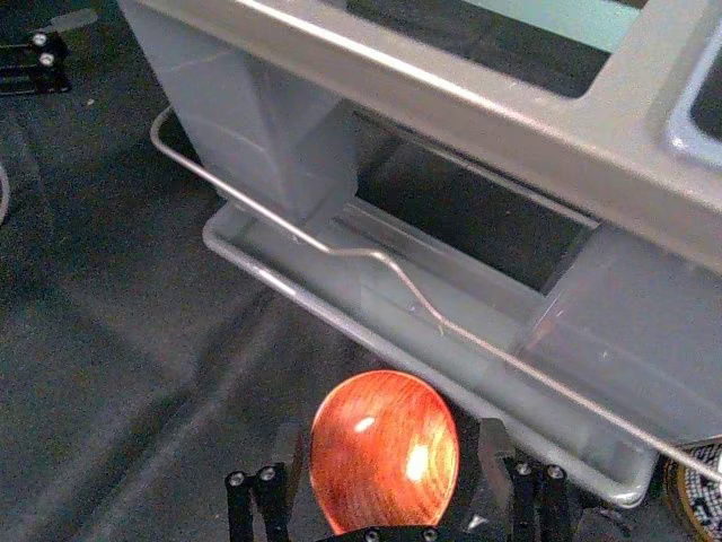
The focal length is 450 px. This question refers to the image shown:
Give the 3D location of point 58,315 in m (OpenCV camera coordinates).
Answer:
(-0.162, 0.023, 0.236)

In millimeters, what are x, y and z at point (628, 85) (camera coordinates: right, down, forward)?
(45, -31, 74)

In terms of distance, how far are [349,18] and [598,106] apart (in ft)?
0.157

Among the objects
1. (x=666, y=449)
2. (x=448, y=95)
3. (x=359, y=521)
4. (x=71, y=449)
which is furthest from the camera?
(x=71, y=449)

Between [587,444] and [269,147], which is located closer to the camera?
[269,147]

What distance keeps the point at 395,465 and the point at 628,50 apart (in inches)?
6.66

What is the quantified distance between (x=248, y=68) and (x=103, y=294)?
0.178 m

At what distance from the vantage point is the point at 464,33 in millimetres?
335

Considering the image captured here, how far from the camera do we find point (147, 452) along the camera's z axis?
206 millimetres

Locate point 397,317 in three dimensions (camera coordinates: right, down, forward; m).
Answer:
(0.019, 0.023, 0.225)

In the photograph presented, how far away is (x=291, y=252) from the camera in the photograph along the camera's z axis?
242 mm

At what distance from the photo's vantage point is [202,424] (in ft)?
0.692

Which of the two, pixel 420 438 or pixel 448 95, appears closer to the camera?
pixel 448 95

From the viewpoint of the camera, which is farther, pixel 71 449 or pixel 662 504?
pixel 71 449

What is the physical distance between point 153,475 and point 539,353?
17.6 centimetres

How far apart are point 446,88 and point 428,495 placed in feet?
0.537

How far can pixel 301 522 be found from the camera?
0.194 metres

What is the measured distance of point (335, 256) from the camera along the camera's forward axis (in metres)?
0.241

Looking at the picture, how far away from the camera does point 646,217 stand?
0.070m

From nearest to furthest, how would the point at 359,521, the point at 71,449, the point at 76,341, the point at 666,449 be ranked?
the point at 666,449, the point at 359,521, the point at 71,449, the point at 76,341

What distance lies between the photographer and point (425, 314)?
225 mm

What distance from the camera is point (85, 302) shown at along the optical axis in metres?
0.239
